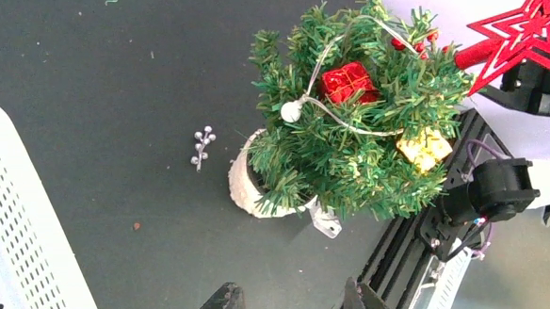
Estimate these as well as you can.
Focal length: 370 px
Operator: With respect to the red star, is the gold gift-box ornament near (424,152) on the right or the left as seen in the photo?
Robot: left
Operator: right or left: where does the tiny silver berry sprig have to go to get to the gold gift-box ornament near (424,152)?
Robot: right
Operator: are the fingers sitting to the left of the red gift-box ornament near (341,84)?
Robot: yes
Operator: Relative to the gold gift-box ornament near (424,152), is the red gift-box ornament near (341,84) up or down in the image?
Robot: up
Operator: How does the red star compare with the tiny silver berry sprig in distance from the camera? Answer farther or closer.
Robot: closer
Operator: Against the tiny silver berry sprig as a reference, what is the depth of the gold gift-box ornament near (424,152) relative to the camera? Answer farther or closer.
Robot: closer
